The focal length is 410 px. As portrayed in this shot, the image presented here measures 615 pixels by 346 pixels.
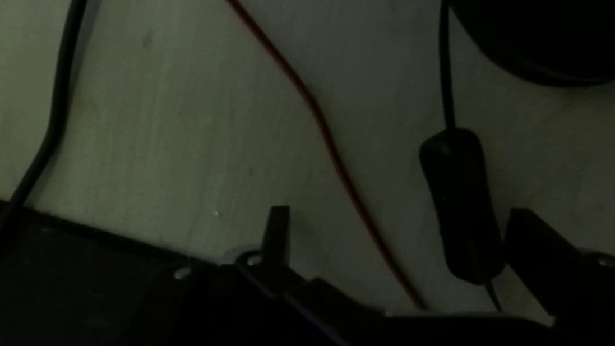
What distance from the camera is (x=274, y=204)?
16.2 cm

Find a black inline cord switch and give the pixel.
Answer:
(462, 207)

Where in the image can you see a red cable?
(323,125)

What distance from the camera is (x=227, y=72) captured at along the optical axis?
0.152m

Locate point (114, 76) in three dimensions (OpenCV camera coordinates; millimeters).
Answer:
(-69, -35, 152)

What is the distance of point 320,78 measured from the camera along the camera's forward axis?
0.153 m

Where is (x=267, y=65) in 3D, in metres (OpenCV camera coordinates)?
(-0.015, -0.039, 0.152)

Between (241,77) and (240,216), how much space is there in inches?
2.10

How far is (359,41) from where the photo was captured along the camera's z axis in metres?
0.150

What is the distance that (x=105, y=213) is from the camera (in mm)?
161

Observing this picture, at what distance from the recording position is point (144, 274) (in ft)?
0.538

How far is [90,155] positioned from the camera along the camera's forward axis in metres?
0.157

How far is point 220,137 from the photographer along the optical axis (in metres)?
0.156

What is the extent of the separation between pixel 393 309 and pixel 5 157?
162mm

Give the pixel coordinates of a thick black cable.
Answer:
(61,96)
